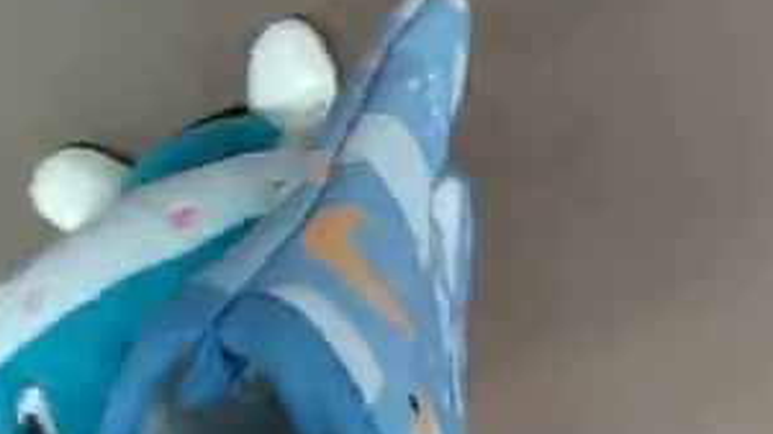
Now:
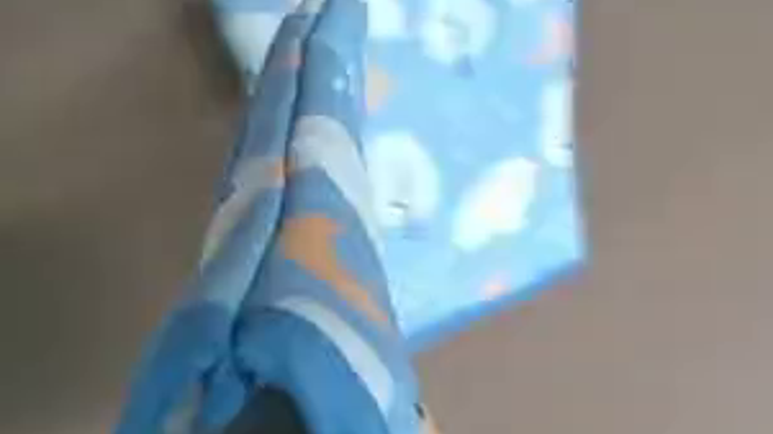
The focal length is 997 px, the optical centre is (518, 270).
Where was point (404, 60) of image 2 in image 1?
out of view
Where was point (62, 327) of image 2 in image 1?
[719, 116]
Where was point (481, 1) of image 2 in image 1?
out of view
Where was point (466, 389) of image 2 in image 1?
out of view
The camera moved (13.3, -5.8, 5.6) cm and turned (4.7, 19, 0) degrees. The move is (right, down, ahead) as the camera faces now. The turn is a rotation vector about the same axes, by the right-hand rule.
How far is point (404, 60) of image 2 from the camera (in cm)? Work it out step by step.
In image 1: out of view, so can't triangulate
Estimated depth ~ 44.0 cm
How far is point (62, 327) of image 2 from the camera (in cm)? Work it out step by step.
In image 1: (719, 116)
Lens distortion: small
Without the rotation = (719, 116) rotated by (-4.7, -19, 0) degrees = (384, 201)
Shift in x = 384 - 62 = 322 px
Pixels from centre = 384 - 518 = -134 px
Depth = (focal length * move right - pixels from centre * move ahead) / shift = (997 * 13.3 - (-134) * 5.6) / 322 = (13260.1 - (-750.4)) / 322 = 14010.5 / 322 = 43.5 cm
